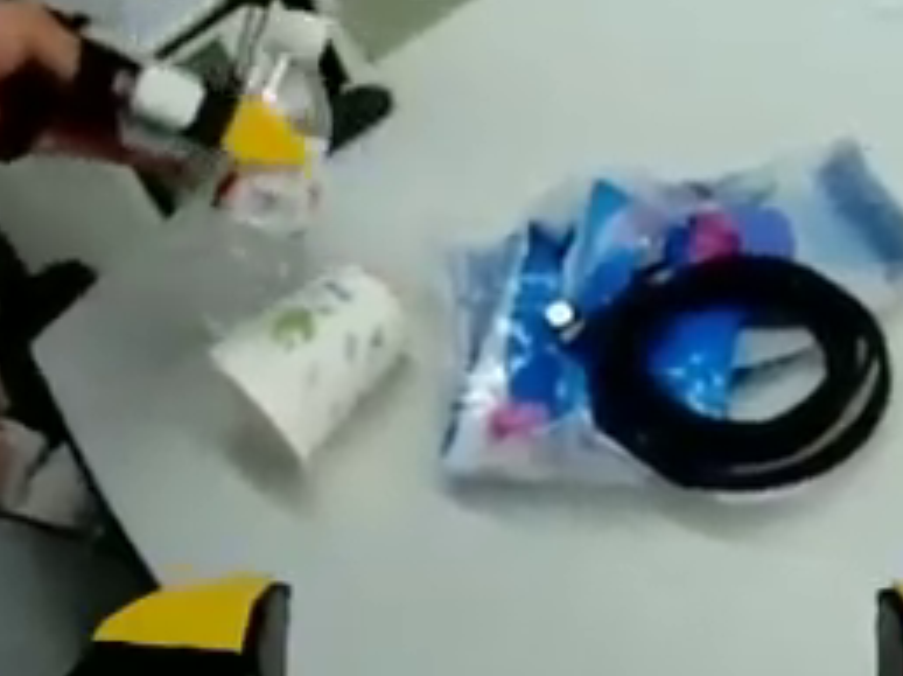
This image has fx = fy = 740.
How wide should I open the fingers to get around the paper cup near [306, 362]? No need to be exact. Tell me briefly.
Maybe 2 inches.
